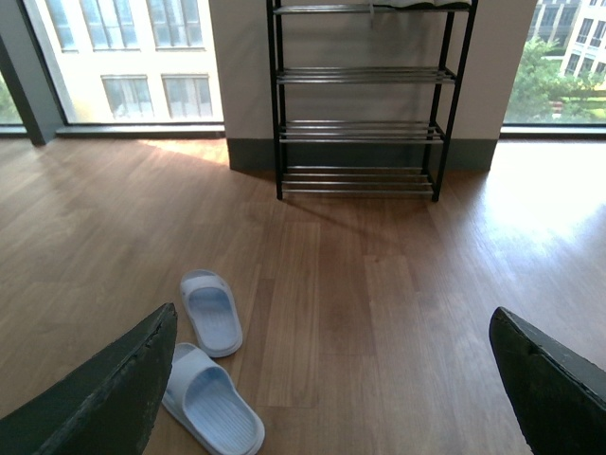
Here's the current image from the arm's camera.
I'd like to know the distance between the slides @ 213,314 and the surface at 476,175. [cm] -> roughly 102.4 centimetres
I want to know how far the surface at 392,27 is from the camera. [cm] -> roughly 113.1 centimetres
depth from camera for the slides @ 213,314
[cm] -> roughly 76.2 centimetres
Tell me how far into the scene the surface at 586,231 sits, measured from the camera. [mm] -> roughly 1018 millimetres
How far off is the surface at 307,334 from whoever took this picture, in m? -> roughly 0.743 metres
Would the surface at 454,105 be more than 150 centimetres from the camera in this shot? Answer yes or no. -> no
